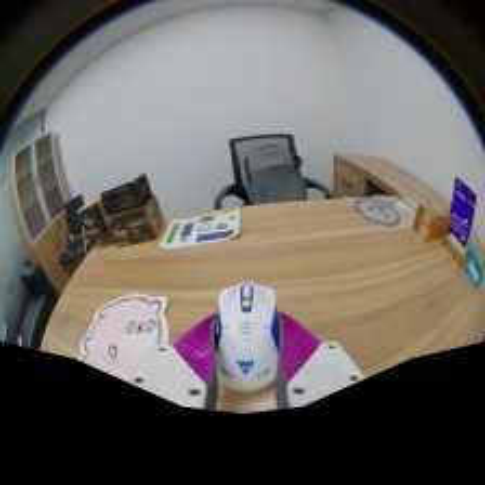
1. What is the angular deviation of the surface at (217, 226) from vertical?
88 deg.
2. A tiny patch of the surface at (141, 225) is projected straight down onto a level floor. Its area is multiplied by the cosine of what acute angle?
87 deg.
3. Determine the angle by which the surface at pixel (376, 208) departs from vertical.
89 deg.
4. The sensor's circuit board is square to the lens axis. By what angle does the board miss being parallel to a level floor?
54 deg.
